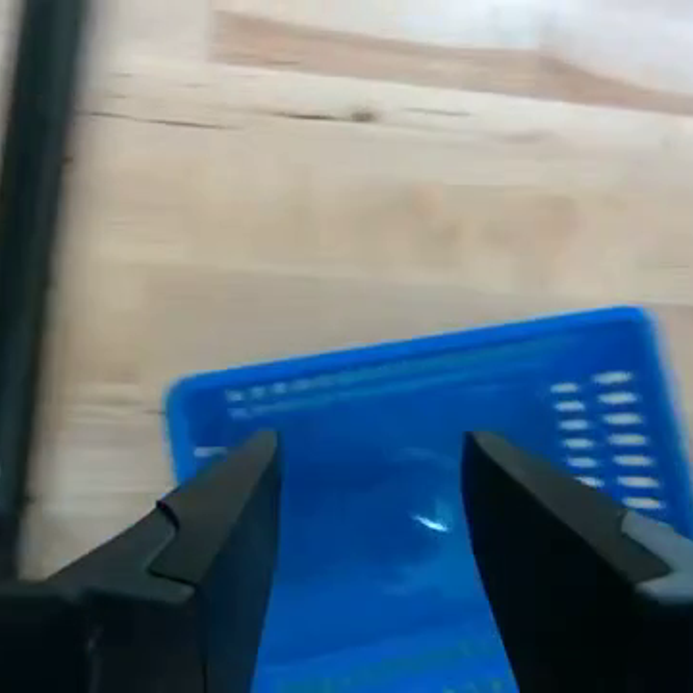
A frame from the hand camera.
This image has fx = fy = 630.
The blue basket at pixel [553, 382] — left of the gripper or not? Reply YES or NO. NO
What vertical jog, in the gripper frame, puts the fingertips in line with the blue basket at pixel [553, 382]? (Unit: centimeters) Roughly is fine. Shift 4 centimeters down.
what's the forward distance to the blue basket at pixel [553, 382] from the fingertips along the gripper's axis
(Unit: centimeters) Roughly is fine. Roughly 12 centimeters ahead of the tips.
